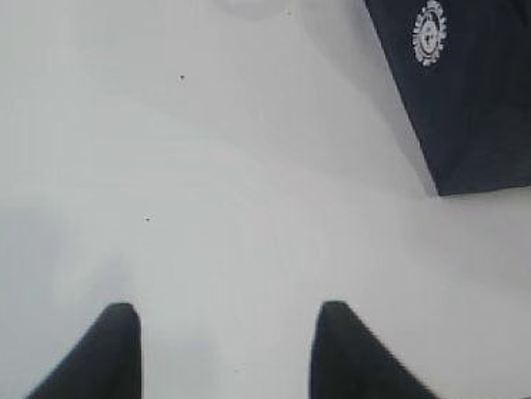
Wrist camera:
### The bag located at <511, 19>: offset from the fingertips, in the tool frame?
Right 0.122 metres, up 0.027 metres, forward 0.202 metres.

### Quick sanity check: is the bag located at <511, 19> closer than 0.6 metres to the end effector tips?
Yep.

